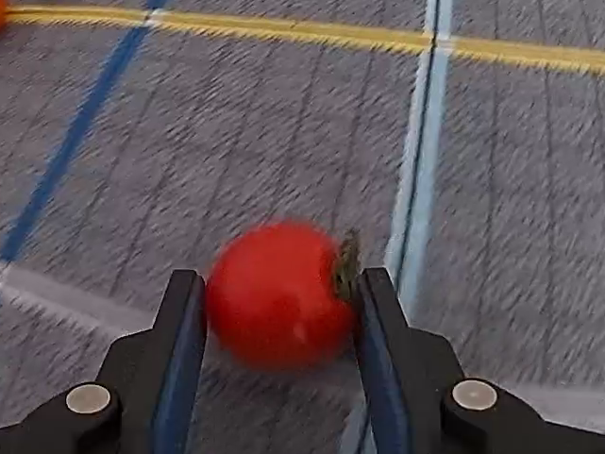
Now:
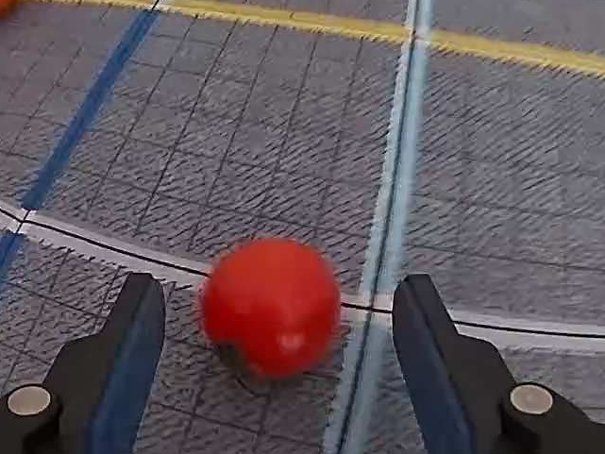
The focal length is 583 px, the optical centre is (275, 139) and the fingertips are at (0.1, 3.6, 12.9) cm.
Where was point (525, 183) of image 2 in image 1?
[563, 220]
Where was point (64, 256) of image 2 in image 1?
[36, 317]
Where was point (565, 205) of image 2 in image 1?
out of view
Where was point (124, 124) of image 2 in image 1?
[104, 162]
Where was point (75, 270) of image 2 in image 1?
[47, 334]
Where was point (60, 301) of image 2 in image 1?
[32, 369]
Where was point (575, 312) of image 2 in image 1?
out of view
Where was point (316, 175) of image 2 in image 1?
[316, 220]
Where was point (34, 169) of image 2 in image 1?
[11, 218]
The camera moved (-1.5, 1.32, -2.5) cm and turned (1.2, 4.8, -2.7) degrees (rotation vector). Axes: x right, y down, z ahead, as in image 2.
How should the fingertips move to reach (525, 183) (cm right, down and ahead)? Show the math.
Same point in image 1: (563, 220)
Lens distortion: too large to triangulate
Depth ≈ 16.5 cm
Right of the camera ≈ 7.6 cm
Down from the camera ≈ 1.3 cm
From the fingertips = (right, down, depth) - fingertips = (7.6, 1.3, 16.5) - (0.1, 3.6, 12.9) = (7.5, -2.3, 3.6) cm
Between the fingers? no
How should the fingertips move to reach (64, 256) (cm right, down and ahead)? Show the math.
Same point in image 1: (36, 317)
Lens distortion: too large to triangulate
Depth ≈ 15.6 cm
Right of the camera ≈ -6.0 cm
Down from the camera ≈ 3.3 cm
From the fingertips = (right, down, depth) - fingertips = (-6.0, 3.3, 15.6) - (0.1, 3.6, 12.9) = (-6.1, -0.3, 2.7) cm
Between the fingers? no
